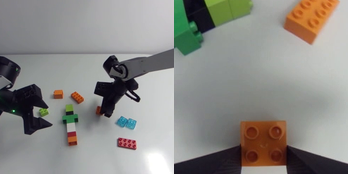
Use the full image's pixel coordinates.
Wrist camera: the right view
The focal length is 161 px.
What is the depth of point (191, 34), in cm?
11.2
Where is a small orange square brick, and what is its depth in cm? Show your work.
Location: (263, 139)
Edges: (240, 143), (286, 143)
Span in pixels = 286 − 240 = 46 px
True span ≈ 3.2 cm
Distance from the camera = focal length × true span / span in pixels = 161 × 3.2 / 46 = 11.2 cm
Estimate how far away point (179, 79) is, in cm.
13.0
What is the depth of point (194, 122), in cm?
12.6
